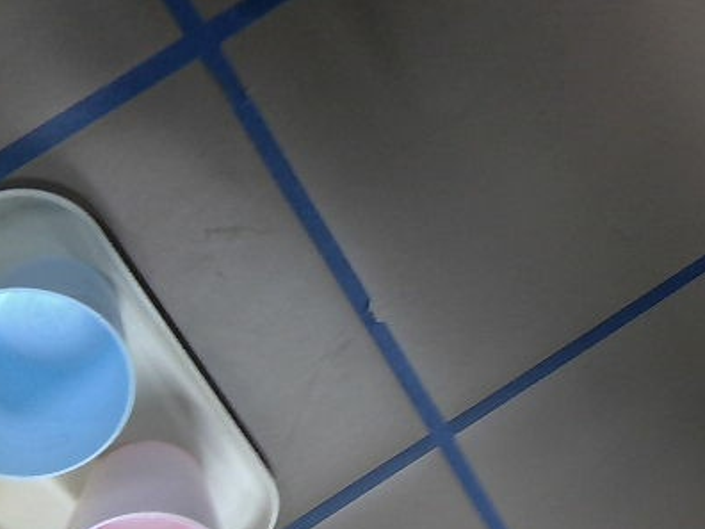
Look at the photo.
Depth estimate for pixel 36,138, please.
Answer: Around 36.4 centimetres
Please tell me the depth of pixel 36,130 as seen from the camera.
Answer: Around 36.4 centimetres
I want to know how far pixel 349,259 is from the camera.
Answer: Around 41.3 centimetres
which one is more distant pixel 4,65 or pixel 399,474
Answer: Pixel 399,474
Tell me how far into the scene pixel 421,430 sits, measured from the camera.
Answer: Around 44.5 centimetres
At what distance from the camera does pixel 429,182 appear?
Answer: Around 41.2 centimetres
